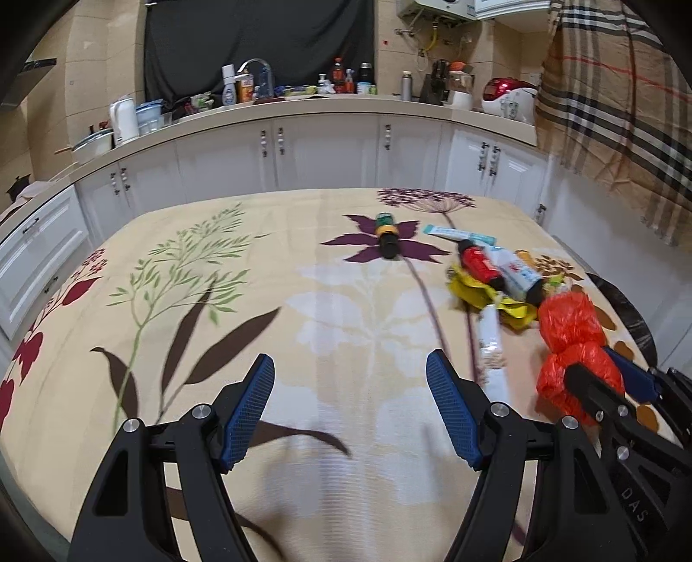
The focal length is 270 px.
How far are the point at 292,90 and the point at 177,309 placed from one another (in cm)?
153.8

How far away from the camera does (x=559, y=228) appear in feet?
1.828

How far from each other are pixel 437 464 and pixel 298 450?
76mm

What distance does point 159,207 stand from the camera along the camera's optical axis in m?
0.955

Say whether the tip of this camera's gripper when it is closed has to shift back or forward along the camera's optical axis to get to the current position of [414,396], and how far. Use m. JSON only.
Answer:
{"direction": "forward", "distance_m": 0.019}

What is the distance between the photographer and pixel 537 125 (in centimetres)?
44.2

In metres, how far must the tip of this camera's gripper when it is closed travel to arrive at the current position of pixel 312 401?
0.041

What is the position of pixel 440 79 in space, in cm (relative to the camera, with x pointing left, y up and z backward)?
(-50.0, 115.4, -104.8)

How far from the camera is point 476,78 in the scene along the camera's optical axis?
103.8 cm

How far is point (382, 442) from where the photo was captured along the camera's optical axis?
12.7cm

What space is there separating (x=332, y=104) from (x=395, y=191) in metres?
0.714

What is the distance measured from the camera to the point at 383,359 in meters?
0.171

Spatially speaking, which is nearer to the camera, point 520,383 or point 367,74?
point 520,383

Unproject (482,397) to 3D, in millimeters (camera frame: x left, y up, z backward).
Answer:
(-47, -38, -80)

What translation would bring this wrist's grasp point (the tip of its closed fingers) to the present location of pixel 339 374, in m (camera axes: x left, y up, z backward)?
(0.006, -0.018, -0.032)

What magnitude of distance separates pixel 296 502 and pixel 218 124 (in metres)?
1.146

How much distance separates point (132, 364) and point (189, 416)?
150 millimetres

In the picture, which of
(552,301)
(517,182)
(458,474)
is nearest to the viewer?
(458,474)

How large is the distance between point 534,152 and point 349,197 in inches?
25.63

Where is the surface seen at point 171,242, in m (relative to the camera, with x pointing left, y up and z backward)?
(0.245, 0.065, -0.299)

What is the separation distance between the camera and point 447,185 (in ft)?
3.723

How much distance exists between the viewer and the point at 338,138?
0.959 meters

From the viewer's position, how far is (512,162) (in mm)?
686

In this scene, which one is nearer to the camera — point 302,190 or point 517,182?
point 302,190

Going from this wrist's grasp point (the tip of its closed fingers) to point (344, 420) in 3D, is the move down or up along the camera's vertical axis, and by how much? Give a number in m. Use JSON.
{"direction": "down", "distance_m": 0.039}

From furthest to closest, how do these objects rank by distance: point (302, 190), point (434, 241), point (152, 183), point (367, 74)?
point (367, 74)
point (152, 183)
point (302, 190)
point (434, 241)

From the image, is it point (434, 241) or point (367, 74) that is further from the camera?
point (367, 74)
